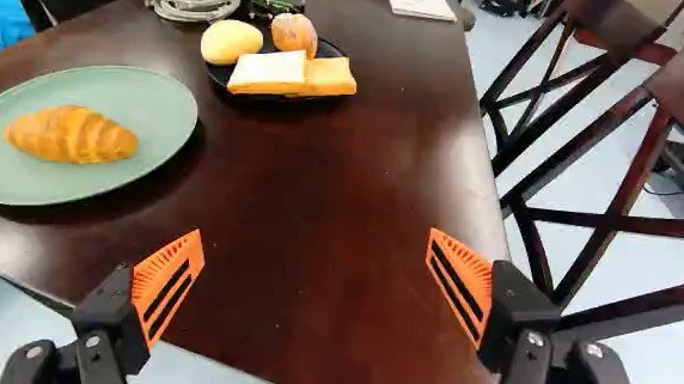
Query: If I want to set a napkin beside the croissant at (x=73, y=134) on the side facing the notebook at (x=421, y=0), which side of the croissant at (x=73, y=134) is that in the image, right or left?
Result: Right
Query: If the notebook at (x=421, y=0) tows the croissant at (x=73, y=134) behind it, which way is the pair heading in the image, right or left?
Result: Right
